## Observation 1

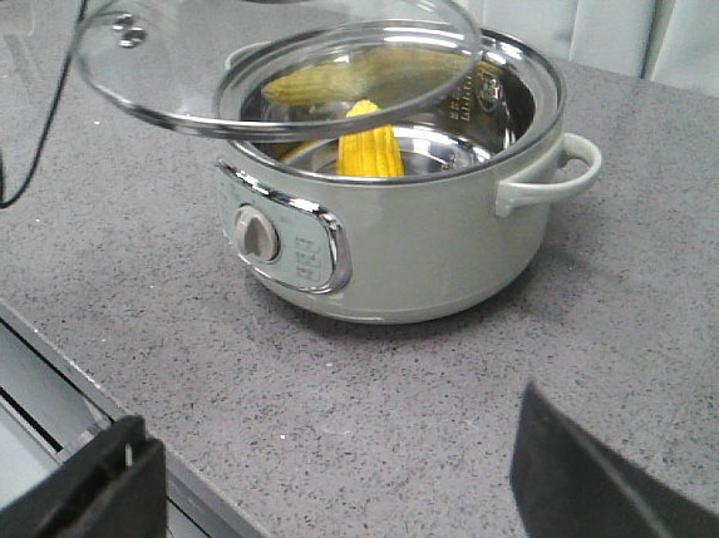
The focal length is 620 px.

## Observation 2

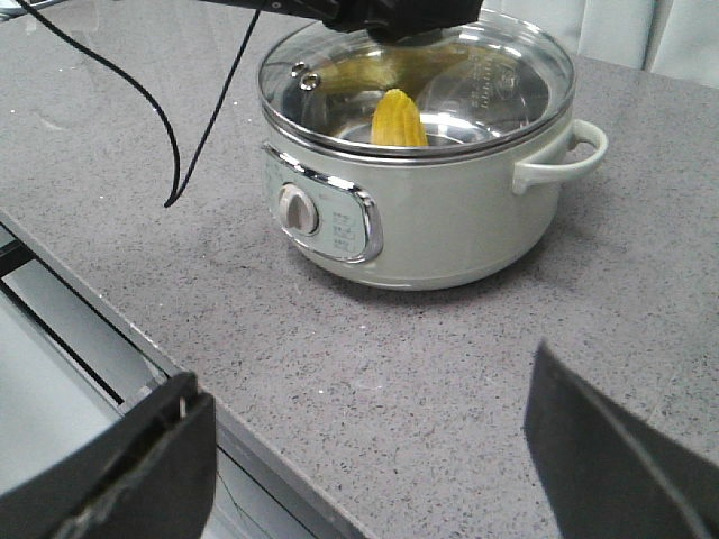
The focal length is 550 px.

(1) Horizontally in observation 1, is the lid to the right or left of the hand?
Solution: left
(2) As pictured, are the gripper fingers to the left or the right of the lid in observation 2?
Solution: left
